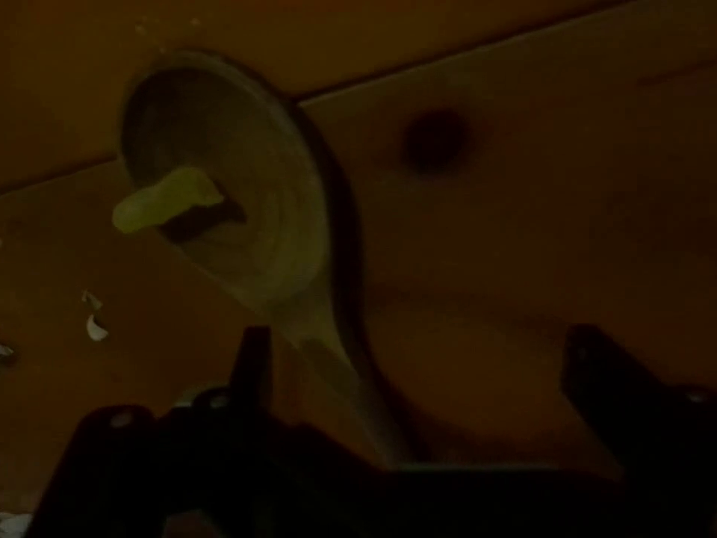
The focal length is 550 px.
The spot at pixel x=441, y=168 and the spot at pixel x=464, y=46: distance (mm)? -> 31 mm
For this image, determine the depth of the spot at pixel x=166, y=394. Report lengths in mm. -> 218 mm
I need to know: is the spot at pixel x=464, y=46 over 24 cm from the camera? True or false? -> false
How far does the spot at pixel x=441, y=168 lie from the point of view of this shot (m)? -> 0.151 m
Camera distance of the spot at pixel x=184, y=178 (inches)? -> 6.0 in
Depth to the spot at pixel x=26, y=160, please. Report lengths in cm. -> 16.7 cm
